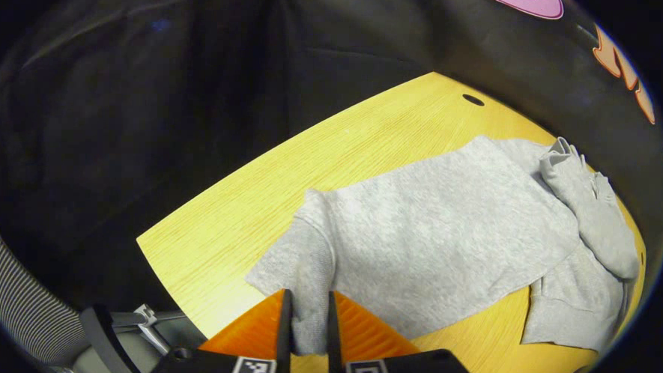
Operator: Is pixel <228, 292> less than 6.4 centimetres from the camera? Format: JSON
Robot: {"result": false}
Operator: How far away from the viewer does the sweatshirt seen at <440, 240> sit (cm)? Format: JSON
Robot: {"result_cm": 18.8}
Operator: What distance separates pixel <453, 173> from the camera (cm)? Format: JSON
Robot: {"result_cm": 24.9}
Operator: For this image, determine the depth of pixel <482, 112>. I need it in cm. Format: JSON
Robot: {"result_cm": 40.0}
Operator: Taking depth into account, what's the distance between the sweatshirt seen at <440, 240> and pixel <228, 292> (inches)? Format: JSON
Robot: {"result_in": 7.0}
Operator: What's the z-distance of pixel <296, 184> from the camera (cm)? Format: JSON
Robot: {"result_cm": 22.5}
